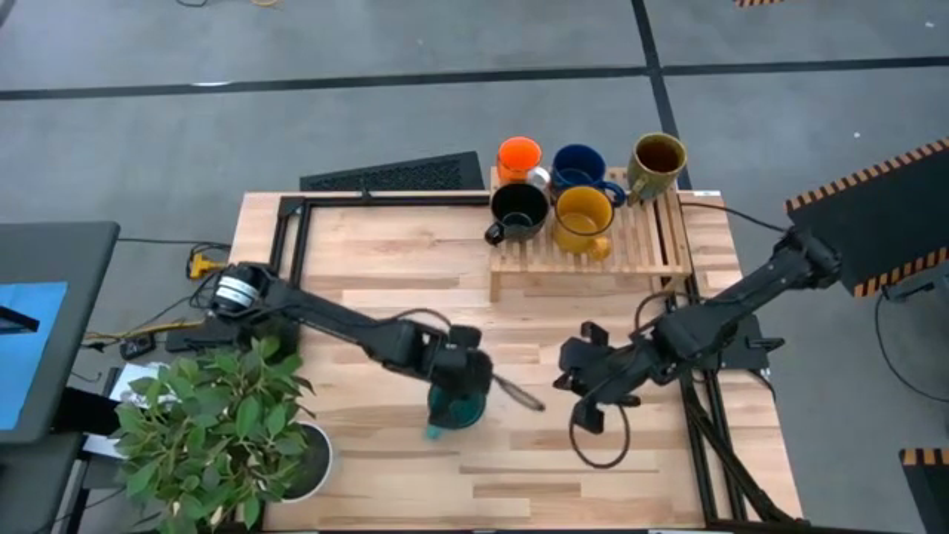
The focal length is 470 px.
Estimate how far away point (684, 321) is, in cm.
64.6
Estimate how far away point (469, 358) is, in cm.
70.4
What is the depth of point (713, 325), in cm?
63.9
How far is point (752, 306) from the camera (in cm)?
63.8
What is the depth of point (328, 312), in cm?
66.9
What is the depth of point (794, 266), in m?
0.64
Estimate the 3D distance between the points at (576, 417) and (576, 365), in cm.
7.9
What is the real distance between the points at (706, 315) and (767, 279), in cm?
9.6
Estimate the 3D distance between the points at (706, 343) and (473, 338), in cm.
38.4
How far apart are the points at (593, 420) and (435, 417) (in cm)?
27.1
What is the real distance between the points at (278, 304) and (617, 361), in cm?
46.3
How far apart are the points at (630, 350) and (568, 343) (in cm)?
9.8
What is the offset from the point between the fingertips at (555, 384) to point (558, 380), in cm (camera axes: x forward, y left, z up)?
-1.2, -0.3, 1.1
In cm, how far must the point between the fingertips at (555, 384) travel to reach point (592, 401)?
10.4
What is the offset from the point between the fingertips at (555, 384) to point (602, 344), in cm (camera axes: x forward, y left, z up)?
-3.6, -7.4, 7.6
